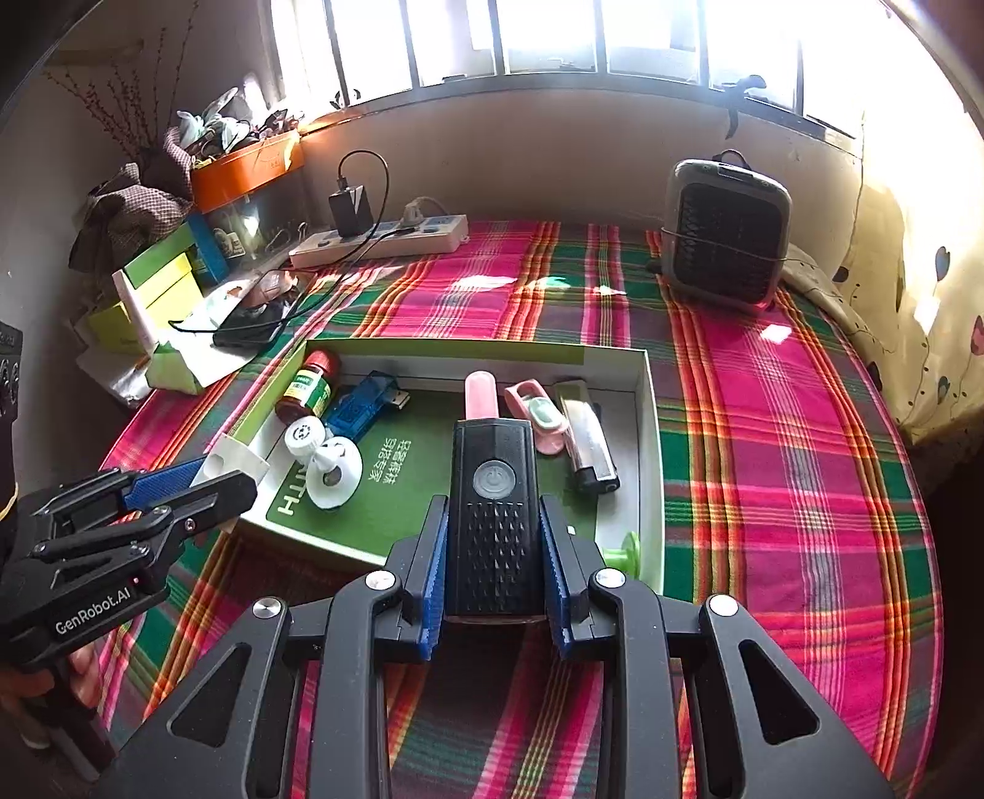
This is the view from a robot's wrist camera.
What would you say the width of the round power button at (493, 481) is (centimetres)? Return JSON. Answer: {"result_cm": 1.3}
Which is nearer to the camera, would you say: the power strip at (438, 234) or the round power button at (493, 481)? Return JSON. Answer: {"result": "round power button"}
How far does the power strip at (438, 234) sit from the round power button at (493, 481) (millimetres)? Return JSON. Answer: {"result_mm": 378}
